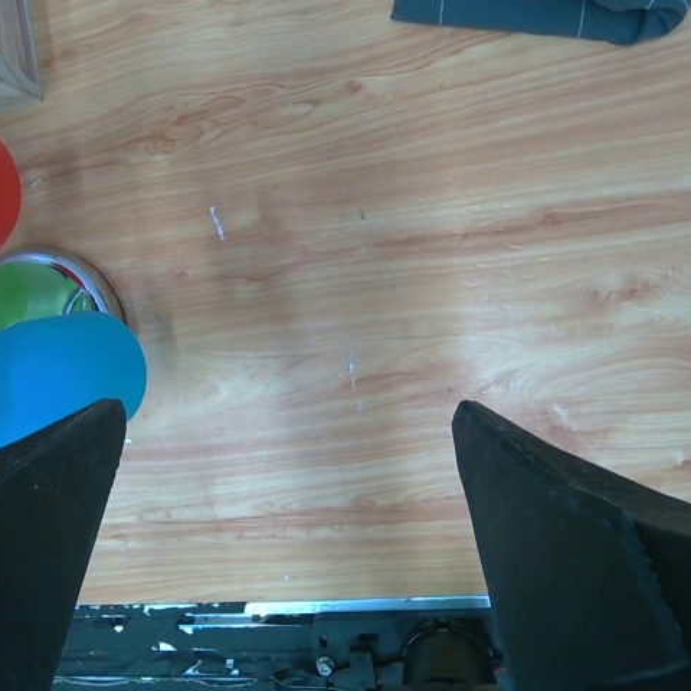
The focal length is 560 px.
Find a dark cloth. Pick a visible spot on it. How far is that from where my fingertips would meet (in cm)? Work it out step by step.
Where the fingertips would meet: at (286, 415), depth ≈ 14.9 cm
Dark cloth: at (624, 22), depth ≈ 33.9 cm
Forward = object depth - fingertip depth = 33.9 - 14.9 = 19.0 cm
Right of the fingertips ≈ 19.8 cm
Down from the fingertips ≈ -21.5 cm
Straight-line distance = sqrt(forward^2 + right^2 + down^2) = sqrt(19.0^2 + 19.8^2 + (-21.5)^2) = 34.9 cm
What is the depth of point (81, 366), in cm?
30.3
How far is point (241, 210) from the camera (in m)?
0.41
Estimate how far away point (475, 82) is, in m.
0.37
